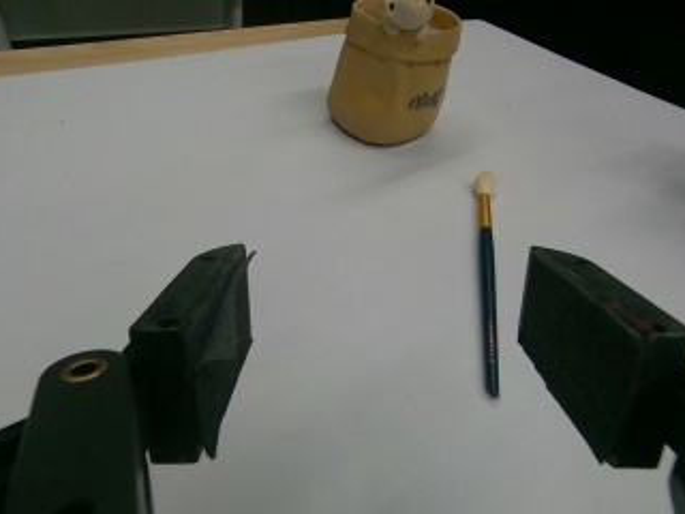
Tell me whether point x=161, y=277 is closer to the camera than point x=206, y=305.
No
Measure the paintbrush at x=486, y=290 to point x=129, y=422, straight line. Measure in inches.
7.9 inches
Determine whether point x=242, y=73 or the paintbrush at x=486, y=290 is closer to the camera.
The paintbrush at x=486, y=290
